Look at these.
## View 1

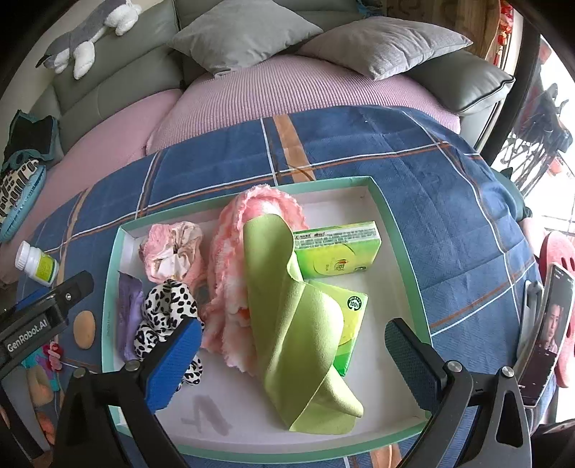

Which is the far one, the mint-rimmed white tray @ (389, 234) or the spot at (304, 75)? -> the spot at (304, 75)
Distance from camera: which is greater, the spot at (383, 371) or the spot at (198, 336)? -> The more distant is the spot at (383, 371).
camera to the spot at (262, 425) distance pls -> It's roughly 13.8 centimeters from the lens.
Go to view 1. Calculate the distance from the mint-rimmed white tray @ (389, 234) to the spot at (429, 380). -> Around 14.2 centimeters.
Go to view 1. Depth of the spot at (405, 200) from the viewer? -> Approximately 20.7 centimeters.
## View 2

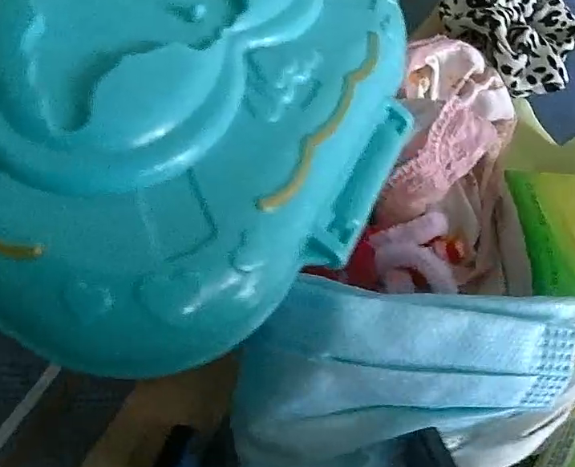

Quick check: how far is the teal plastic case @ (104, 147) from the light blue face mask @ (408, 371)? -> Straight line: 6.9 centimeters.
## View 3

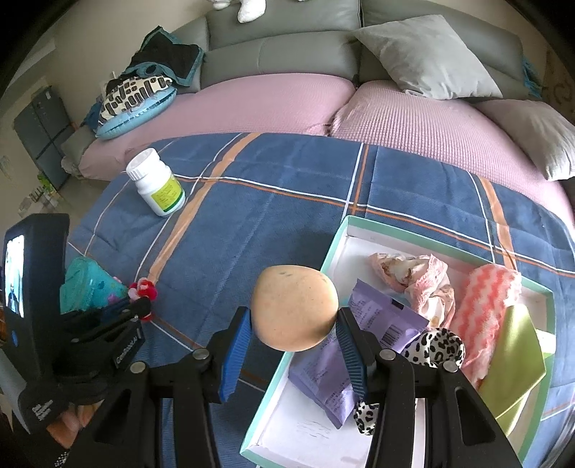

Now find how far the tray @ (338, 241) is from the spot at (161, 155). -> Best guess: 43.5 centimeters.
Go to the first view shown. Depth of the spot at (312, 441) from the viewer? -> Maybe 12.9 centimeters.
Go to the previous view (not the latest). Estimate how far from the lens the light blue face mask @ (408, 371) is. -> Roughly 8.9 centimeters from the viewpoint.
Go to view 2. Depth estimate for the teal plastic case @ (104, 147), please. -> Around 4.7 centimeters.
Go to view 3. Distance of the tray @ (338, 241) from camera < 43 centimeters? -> yes
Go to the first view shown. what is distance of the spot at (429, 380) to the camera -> 6.0 centimeters or so.
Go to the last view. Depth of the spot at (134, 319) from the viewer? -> 12.9 centimeters, roughly.
